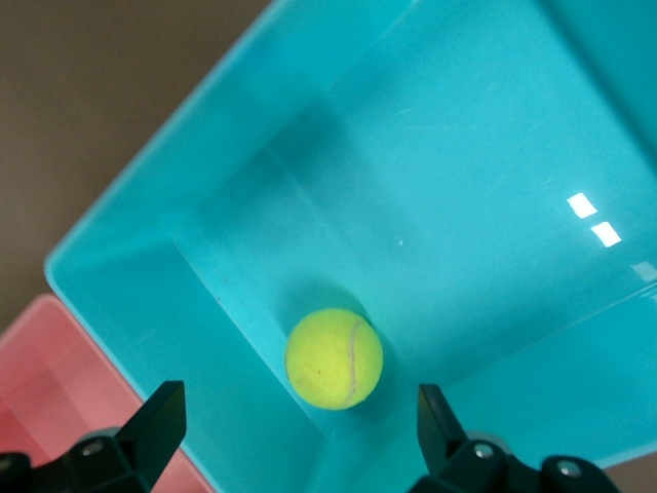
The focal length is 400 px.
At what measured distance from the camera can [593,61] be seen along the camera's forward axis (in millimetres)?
210

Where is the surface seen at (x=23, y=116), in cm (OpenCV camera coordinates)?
(-25.4, -10.8, 32.4)

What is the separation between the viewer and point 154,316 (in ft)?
0.886

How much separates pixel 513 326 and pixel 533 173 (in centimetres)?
9.9

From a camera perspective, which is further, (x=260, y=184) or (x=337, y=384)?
(x=260, y=184)

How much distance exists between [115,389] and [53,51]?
296mm

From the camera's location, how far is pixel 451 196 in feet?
0.816

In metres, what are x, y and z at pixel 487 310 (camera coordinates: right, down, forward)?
(0.103, 0.041, 0.262)

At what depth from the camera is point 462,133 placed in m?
0.237

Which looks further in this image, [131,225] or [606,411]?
[131,225]

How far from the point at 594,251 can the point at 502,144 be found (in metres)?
0.084

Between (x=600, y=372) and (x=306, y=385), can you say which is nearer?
(x=600, y=372)

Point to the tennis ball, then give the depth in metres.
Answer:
(333, 358), 0.245 metres

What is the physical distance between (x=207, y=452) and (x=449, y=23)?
0.970 feet

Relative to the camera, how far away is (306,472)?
0.987 ft

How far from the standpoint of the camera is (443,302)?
269 millimetres

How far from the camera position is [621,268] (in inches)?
9.15

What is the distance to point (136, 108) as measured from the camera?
0.293 m
